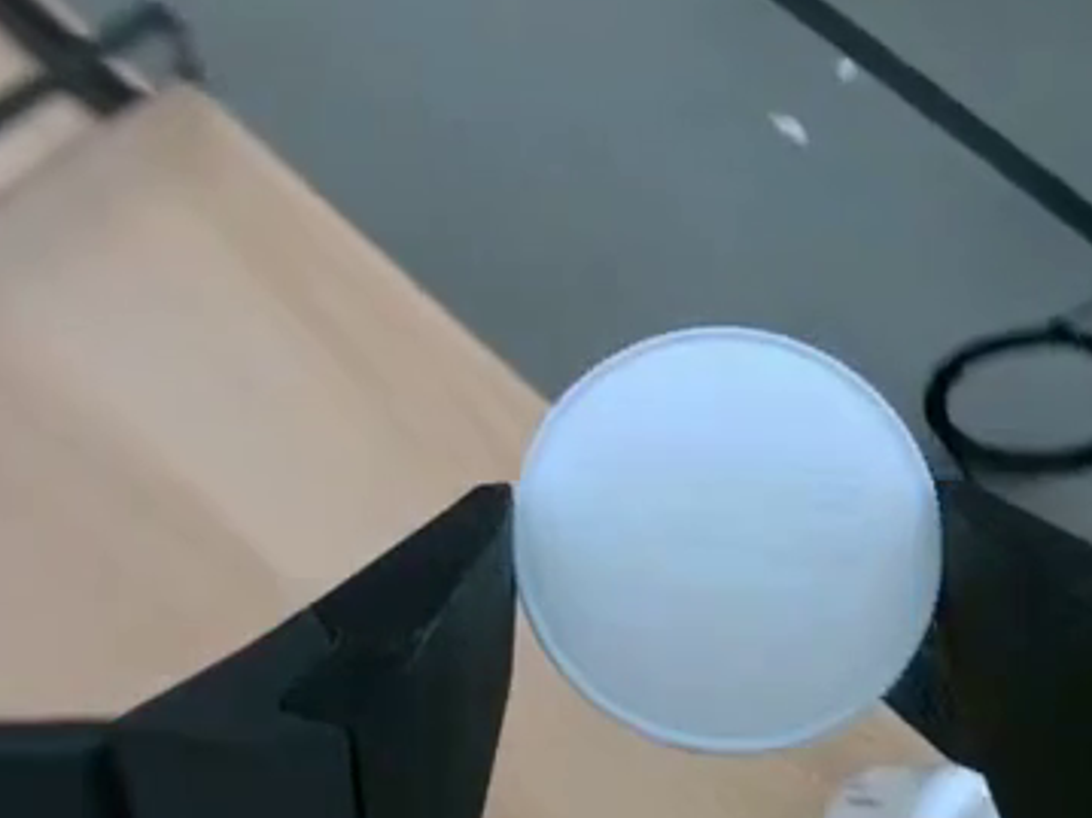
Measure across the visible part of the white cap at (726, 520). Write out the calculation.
Physical size ≈ 4.4 cm
Edges: (726, 329), (726, 749)
Size in pixels = 749 - 329 = 420 px
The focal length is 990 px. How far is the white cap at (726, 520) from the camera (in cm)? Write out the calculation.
Distance from the camera = focal length × physical size / size in pixels = 990 × 4.4 / 420 = 10.4 cm
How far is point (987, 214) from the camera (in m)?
1.583
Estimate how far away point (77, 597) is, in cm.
26.2
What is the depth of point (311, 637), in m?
0.069
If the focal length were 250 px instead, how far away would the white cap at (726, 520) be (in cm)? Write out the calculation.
Distance from the camera = focal length × physical size / size in pixels = 250 × 4.4 / 420 = 2.6 cm
